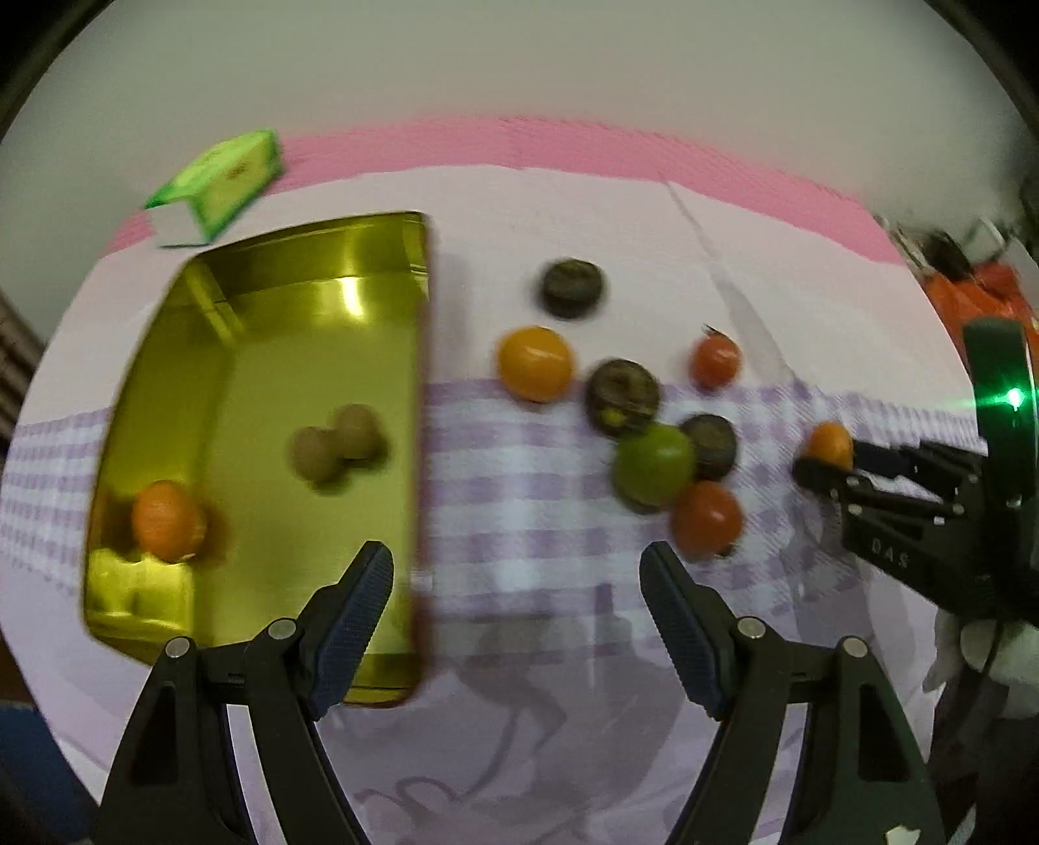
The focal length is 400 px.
Starting at the small red tomato at (715, 362) in the picture, which horizontal direction leads away from the orange fruit at (536, 359), right or left?
right

Does moving the small red tomato at (715, 362) rightward, as the camera sees it, eat into the gap between it and the orange fruit at (536, 359)?
no

